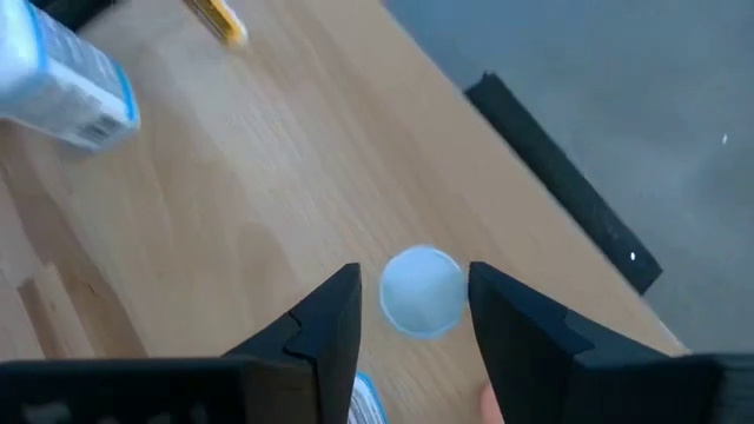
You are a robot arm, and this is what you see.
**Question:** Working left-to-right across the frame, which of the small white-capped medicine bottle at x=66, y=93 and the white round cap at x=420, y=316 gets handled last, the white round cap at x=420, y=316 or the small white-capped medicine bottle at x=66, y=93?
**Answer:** The white round cap.

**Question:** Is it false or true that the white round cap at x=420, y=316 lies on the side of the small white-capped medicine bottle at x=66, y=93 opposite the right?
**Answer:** False.

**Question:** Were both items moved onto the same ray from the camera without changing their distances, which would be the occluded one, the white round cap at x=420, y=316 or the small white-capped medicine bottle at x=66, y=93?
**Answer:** The small white-capped medicine bottle.

